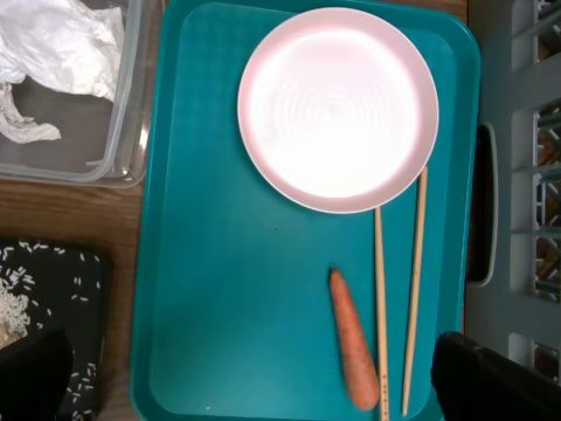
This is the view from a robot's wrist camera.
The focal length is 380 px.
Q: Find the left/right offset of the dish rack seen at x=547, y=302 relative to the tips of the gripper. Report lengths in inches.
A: right: 8.9 inches
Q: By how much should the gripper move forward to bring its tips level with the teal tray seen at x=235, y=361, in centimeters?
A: 18.3 centimeters
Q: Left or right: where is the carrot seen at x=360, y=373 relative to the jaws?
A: right
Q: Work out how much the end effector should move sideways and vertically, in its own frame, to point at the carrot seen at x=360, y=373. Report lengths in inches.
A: right: 3.7 inches, down: 8.1 inches
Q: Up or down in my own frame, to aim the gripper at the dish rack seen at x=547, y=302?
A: down
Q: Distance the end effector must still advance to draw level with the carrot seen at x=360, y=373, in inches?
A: 6.6 inches
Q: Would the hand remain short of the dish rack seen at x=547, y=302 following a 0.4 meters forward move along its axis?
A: no
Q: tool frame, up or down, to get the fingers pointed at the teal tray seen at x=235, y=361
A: down
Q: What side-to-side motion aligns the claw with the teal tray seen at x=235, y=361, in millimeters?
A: left: 17 millimeters
